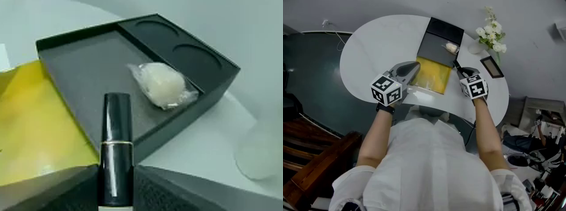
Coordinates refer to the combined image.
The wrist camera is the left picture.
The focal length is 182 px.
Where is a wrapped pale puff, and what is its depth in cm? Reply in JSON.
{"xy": [162, 84], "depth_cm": 18.8}
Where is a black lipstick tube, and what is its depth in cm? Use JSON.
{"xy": [116, 141], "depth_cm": 11.9}
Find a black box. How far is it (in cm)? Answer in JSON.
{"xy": [96, 64], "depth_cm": 25.3}
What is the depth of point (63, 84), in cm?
22.1
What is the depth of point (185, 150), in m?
0.241
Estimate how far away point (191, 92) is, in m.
0.189
